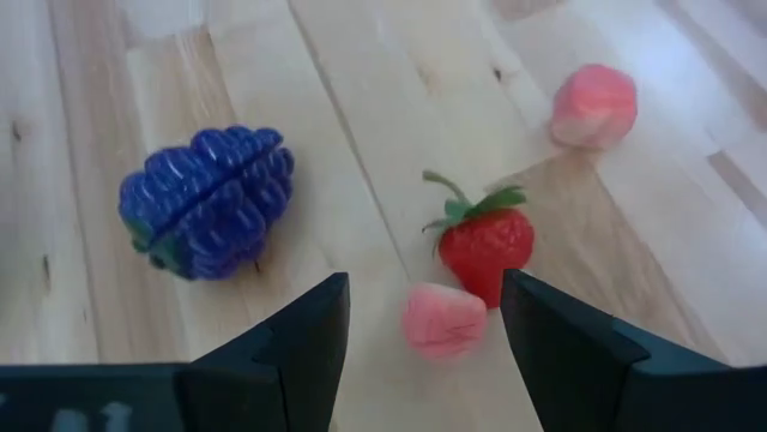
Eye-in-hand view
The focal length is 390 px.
Query: If the robot shifts sideways to the camera's left, does it go away from or toward the small pink fruit at (595, 101)?
Result: away from
Query: Moving the small pink fruit at (595, 101) away from the photo's centre by pulling: which side is the puller on, left or right?
Result: right
